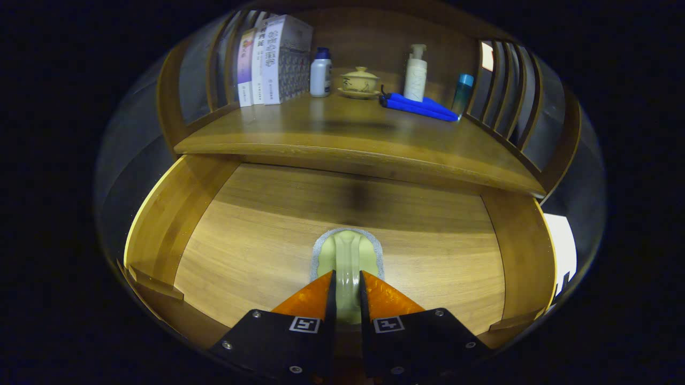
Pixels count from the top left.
Question: Not the pixel distance, the real one: how far is the lidded tea bowl located at (x=359, y=81) from the open drawer located at (x=257, y=235)?
Options: 0.553 m | 0.332 m
Answer: 0.332 m

Question: Tell me which of the countertop located at (x=348, y=139) and the open drawer located at (x=257, y=235) is more distant from the lens.
Options: the countertop | the open drawer
Answer: the open drawer

Question: Work out which of the pale green brush located at (x=348, y=256) and pixel (x=370, y=302) is closer to the camera.
Options: pixel (x=370, y=302) | the pale green brush located at (x=348, y=256)
Answer: pixel (x=370, y=302)

Question: The teal bottle located at (x=463, y=92) or pixel (x=415, y=152): which one is nearer the camera?
Options: pixel (x=415, y=152) | the teal bottle located at (x=463, y=92)
Answer: pixel (x=415, y=152)

Question: Is the lidded tea bowl located at (x=359, y=81) at less than 0.36 m from the camera?
Options: Yes | No
Answer: Yes

Question: From this vantage point, how far off is pixel (x=225, y=135)?
Options: 0.153 m | 0.098 m
Answer: 0.153 m

Question: Q: distance between the teal bottle located at (x=463, y=92) and the blue cloth located at (x=420, y=106)?
Options: 0.075 m | 0.019 m | 0.038 m | 0.148 m
Answer: 0.148 m

